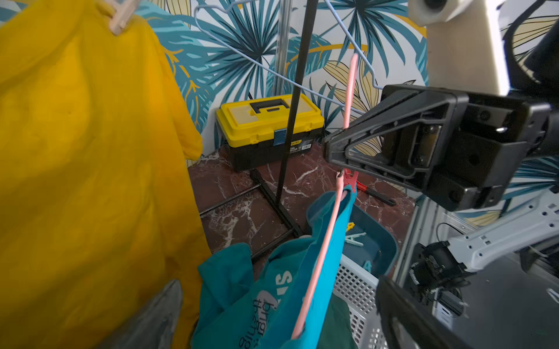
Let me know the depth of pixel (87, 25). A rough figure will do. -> I'd estimate 18 centimeters.
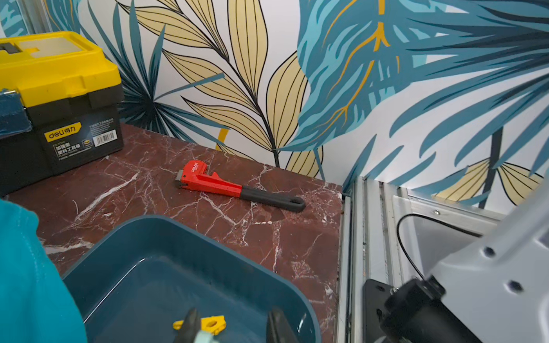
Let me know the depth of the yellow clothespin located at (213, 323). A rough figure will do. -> I'd estimate 29 centimeters.
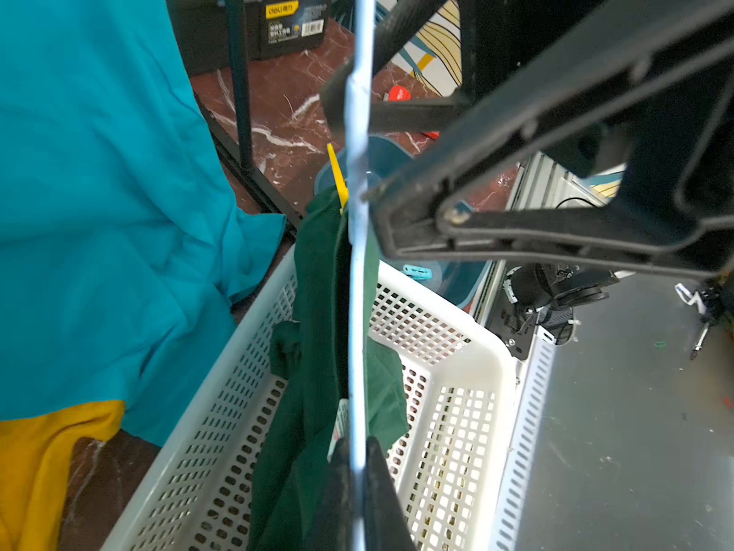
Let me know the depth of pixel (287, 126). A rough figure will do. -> I'd estimate 48 centimeters.
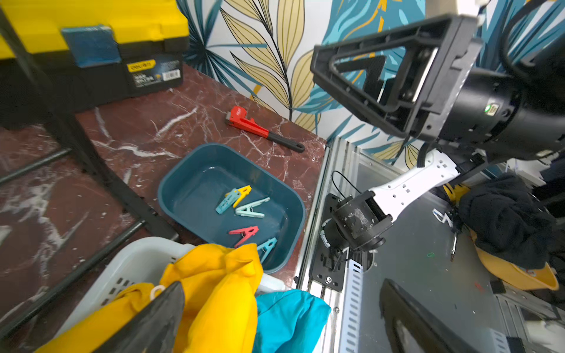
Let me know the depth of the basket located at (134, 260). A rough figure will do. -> I'd estimate 24 centimeters.
